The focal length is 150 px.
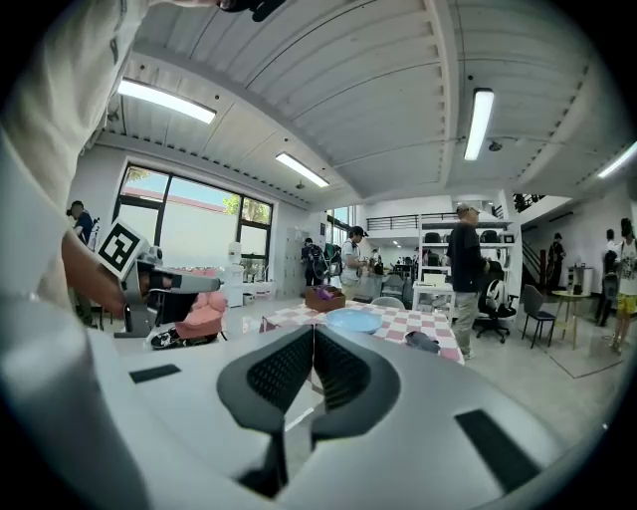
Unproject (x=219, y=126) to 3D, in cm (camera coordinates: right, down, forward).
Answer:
(-140.5, -183.4, 157.1)

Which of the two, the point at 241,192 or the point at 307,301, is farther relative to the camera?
the point at 241,192

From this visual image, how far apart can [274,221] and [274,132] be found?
8.002ft

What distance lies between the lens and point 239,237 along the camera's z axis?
347.2 cm

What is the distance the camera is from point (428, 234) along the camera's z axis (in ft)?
8.226

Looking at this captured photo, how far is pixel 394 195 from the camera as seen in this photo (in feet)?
10.869

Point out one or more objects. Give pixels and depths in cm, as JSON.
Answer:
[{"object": "plate", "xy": [353, 320], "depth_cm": 68.0}]

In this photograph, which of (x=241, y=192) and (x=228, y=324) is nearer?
(x=228, y=324)

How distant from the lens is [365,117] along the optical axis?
151.0 centimetres

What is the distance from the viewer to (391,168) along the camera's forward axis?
2.586 meters

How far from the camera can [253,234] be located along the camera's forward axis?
12.530 ft

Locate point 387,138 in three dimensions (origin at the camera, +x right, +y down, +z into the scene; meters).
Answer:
(1.092, -1.721, 1.841)

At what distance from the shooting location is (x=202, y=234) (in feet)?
9.199

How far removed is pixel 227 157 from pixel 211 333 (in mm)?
2948

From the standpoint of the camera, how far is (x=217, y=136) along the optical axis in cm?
178.1

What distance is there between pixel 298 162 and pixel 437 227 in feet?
9.620

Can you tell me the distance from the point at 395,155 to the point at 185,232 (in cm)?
429.3

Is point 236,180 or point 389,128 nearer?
point 389,128
